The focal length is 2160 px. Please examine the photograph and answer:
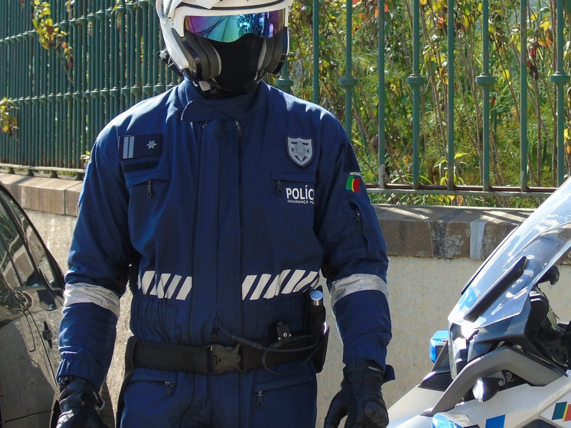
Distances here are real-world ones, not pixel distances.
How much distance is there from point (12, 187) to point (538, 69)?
6.05m

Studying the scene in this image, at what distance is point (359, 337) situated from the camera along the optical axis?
205 inches

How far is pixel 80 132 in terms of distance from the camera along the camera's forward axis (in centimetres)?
1303

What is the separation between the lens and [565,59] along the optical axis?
8.70 m

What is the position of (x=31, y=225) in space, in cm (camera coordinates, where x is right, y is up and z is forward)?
(-109, -5, 926)

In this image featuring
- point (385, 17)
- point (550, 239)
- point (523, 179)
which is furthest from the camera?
point (385, 17)

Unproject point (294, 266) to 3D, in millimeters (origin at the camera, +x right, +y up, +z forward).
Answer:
(22, -127, 5251)

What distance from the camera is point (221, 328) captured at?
198 inches

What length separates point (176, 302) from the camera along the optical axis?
16.7 feet

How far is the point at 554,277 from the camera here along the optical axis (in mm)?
4904

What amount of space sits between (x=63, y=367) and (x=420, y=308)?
3.14 meters

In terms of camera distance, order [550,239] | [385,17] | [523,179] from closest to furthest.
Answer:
1. [550,239]
2. [523,179]
3. [385,17]

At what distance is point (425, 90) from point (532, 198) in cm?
198

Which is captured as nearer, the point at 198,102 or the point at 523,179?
the point at 198,102

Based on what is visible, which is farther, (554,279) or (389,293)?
(389,293)

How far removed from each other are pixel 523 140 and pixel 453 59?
2.11 feet

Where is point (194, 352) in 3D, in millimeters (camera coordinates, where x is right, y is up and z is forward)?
(-211, -321, 4997)

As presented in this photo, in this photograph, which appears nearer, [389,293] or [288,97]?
[288,97]

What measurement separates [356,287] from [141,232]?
0.55 m

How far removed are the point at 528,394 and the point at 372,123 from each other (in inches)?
232

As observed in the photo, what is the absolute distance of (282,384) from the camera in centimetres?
513

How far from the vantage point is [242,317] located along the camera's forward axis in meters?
5.08

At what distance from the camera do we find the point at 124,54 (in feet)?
38.5
